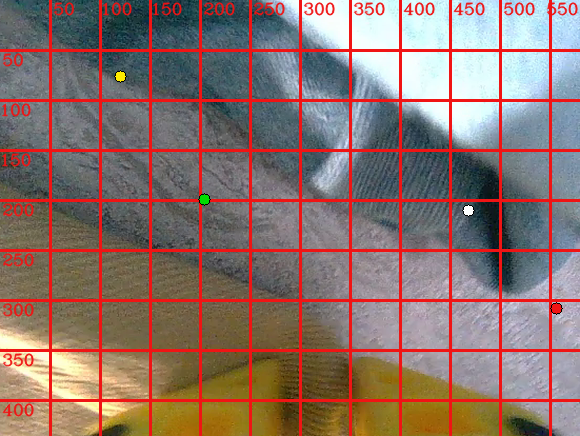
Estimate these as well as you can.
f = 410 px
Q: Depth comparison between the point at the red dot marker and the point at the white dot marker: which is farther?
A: The point at the red dot marker
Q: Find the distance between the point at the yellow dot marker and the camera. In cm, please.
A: 7.9 cm
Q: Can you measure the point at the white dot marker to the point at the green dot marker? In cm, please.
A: 5.2 cm
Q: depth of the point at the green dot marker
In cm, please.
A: 8.7 cm
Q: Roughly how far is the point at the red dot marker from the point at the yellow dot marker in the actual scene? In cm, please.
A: 12.9 cm
